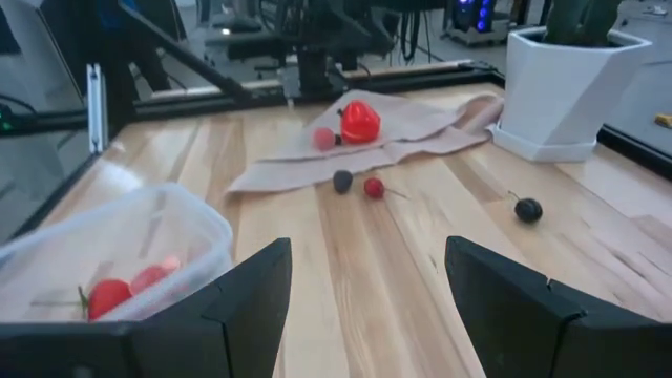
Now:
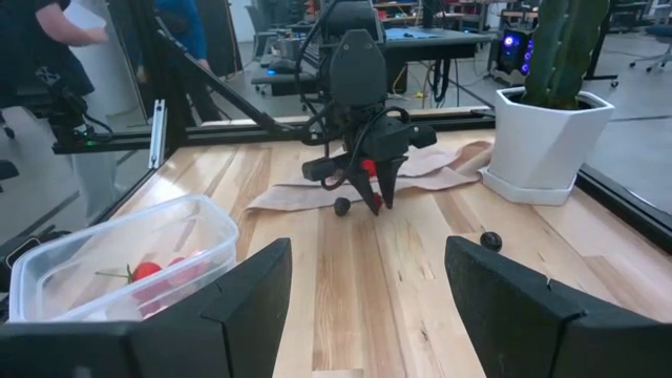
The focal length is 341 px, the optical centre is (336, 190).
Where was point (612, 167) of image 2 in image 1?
hidden
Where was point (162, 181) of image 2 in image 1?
[110, 167]
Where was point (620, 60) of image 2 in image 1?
hidden
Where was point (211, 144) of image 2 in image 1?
[167, 118]
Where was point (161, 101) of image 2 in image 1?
[94, 66]
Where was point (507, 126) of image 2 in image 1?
[527, 73]
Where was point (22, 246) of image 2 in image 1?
out of view
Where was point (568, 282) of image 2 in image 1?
[625, 250]
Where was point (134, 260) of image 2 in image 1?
[86, 277]
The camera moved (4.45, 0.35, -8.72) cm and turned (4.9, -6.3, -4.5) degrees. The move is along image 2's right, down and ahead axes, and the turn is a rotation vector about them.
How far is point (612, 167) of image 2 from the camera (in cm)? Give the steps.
Same point in image 1: hidden, so can't triangulate
Estimated depth ≈ 241.5 cm
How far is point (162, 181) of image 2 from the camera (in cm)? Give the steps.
Same point in image 1: (110, 167)
Lens distortion: small
With the camera's turn undone = (110, 167) rotated by (-4.9, 6.3, 4.5) degrees = (162, 182)
Shift in y = 182 - 181 = 1 px, too small to triangulate
Estimated depth ≈ 62.3 cm
